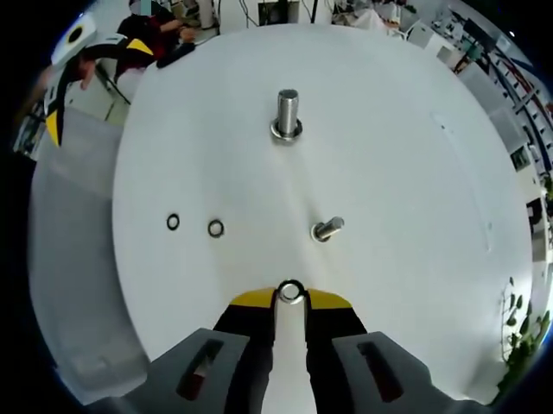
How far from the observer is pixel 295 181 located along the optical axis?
189mm

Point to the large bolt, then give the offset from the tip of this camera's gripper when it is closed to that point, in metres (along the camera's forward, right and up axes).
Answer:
[287, 113], offset (0.030, 0.000, 0.153)

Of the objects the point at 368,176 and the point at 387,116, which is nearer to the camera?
the point at 368,176

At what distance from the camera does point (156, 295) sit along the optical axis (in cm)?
15.5

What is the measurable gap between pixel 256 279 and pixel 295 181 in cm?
10.6

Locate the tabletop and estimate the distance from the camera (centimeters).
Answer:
(415, 129), 21.7 centimeters

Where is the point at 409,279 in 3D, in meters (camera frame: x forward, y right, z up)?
(0.162, 0.145, -0.078)

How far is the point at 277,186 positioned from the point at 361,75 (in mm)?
281

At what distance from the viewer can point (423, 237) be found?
0.571 ft

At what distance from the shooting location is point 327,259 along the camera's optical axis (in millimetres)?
169

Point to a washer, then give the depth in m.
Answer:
(291,292), 0.123 m

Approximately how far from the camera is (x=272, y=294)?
0.10 metres

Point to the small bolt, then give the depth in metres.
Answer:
[327,228], 0.141 metres

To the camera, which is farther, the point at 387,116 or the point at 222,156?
the point at 387,116

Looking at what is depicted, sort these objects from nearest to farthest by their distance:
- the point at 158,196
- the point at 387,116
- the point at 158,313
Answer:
the point at 158,313
the point at 158,196
the point at 387,116

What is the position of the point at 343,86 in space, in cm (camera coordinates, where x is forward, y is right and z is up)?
(23.5, 9.8, 20.0)

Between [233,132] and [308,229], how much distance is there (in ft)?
0.48

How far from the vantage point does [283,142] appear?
0.20 meters

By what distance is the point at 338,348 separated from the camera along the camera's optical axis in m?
0.05

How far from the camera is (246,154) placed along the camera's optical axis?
0.20m

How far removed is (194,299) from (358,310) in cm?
16.7
